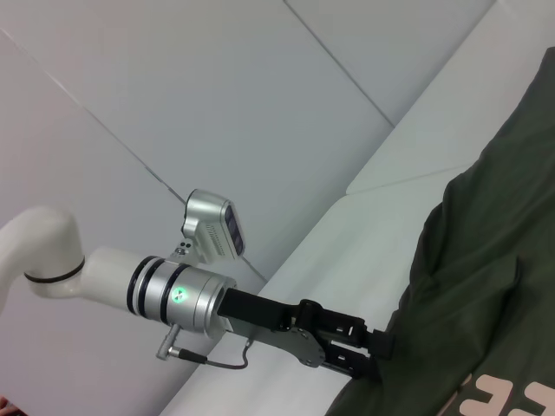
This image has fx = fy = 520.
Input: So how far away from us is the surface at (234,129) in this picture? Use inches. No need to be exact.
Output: Relative to the camera, the surface at (234,129) sits at a depth of 39 inches.
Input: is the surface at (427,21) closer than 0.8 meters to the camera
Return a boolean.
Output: False
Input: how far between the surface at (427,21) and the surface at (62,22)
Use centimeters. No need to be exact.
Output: Taking depth into account, the surface at (427,21) and the surface at (62,22) are 74 centimeters apart.
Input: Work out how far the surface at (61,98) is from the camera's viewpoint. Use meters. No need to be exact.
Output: From the lens, the surface at (61,98) is about 0.89 meters away.
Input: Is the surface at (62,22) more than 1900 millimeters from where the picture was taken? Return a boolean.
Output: False
